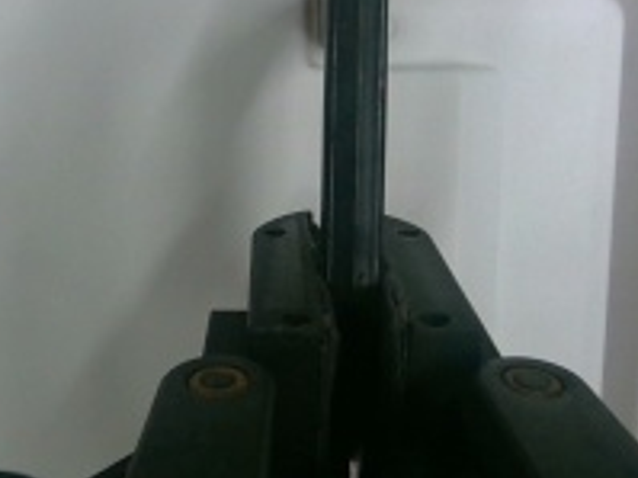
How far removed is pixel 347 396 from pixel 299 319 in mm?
14

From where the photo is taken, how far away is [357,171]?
0.287 ft

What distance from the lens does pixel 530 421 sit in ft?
0.226

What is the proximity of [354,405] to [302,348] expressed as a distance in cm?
1.6

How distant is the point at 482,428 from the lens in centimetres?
7.2

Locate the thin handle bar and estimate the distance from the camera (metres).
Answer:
[354, 107], 0.087 metres

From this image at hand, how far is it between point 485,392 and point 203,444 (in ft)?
0.097

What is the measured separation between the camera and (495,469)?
6.8cm

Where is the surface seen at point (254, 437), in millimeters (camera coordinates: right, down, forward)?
(-6, 19, 65)

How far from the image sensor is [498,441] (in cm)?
6.8

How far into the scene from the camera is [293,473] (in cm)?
7.9

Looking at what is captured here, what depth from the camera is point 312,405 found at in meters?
0.078

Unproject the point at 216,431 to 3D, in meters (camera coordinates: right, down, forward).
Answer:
(-0.010, 0.018, 0.066)

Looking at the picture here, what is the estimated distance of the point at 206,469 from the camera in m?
0.061
